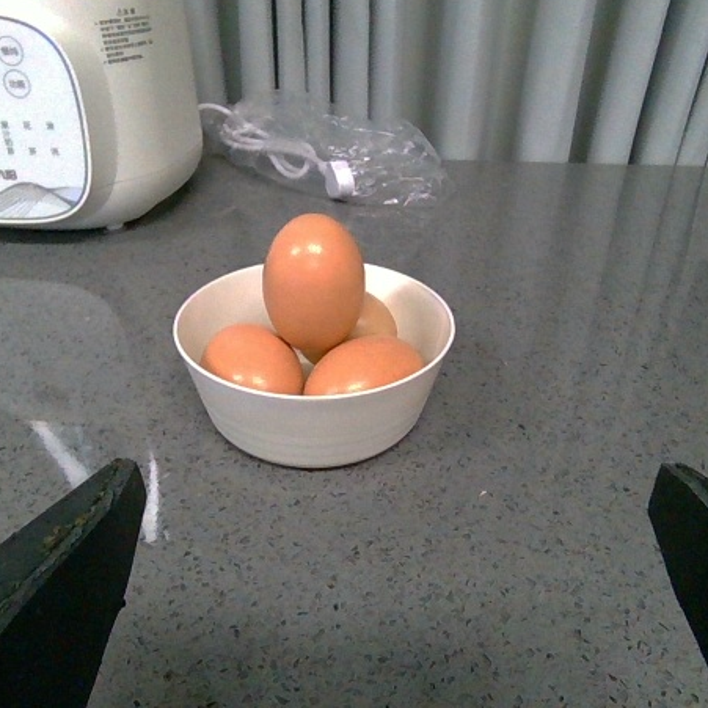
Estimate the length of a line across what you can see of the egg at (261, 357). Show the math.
Actual size ≈ 4.2 cm
Edge pixels: (207, 344), (302, 368)
Size in pixels = √((302 - 207)² + (368 - 344)²) = 98 px
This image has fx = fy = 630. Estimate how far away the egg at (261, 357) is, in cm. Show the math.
Distance = focal length × actual size / size in pixels = 630 × 4.2 / 98 = 27.0 cm
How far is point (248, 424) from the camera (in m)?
0.24
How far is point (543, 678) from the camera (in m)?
0.18
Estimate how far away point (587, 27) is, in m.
0.62
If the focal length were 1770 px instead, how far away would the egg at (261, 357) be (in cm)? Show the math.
Distance = focal length × actual size / size in pixels = 1770 × 4.2 / 98 = 75.9 cm
